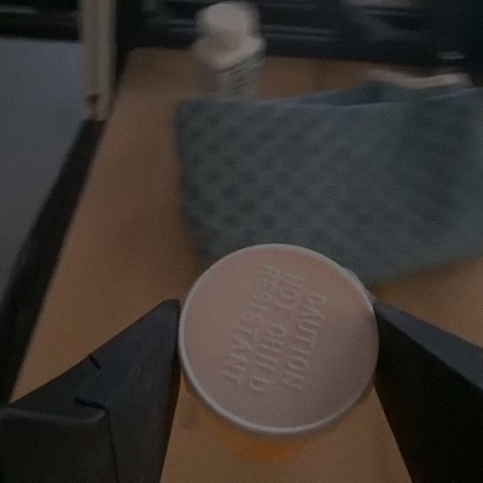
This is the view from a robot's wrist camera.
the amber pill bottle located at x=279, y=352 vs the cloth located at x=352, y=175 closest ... The amber pill bottle
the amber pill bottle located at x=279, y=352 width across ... 4.3 cm
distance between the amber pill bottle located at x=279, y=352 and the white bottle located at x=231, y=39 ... 29.3 cm
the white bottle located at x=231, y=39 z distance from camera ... 32.6 cm
